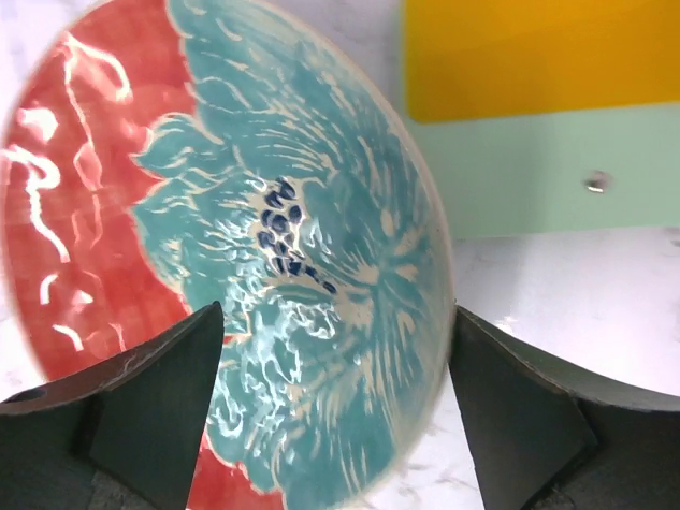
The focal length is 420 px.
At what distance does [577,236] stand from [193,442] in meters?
0.162

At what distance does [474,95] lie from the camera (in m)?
0.164

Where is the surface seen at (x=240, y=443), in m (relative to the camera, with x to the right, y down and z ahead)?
(-0.046, 0.087, 0.193)

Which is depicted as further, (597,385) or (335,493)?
(335,493)

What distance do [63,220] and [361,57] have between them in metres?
0.158

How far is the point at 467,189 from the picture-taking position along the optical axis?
0.170m

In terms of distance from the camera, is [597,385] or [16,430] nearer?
[16,430]

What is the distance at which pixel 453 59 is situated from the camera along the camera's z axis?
16.4 cm

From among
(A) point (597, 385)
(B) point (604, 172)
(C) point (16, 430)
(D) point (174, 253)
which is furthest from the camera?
(D) point (174, 253)

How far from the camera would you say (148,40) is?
0.538ft

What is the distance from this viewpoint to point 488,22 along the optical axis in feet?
0.521

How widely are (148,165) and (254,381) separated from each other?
0.109 meters

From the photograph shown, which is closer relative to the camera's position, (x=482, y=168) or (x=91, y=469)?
(x=91, y=469)

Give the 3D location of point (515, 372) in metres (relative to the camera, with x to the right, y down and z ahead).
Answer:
(0.037, 0.025, 0.089)

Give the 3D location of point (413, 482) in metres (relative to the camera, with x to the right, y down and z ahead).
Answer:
(0.038, 0.119, 0.218)

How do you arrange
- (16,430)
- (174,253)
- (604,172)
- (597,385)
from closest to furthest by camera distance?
(16,430) → (597,385) → (604,172) → (174,253)

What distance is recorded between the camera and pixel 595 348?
7.12 inches

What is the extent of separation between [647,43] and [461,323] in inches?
4.74

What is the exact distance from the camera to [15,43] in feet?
0.728

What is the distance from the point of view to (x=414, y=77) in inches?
6.65

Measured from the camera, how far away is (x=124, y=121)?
18.3 cm

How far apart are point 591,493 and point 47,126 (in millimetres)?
227

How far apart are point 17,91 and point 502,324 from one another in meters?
0.281
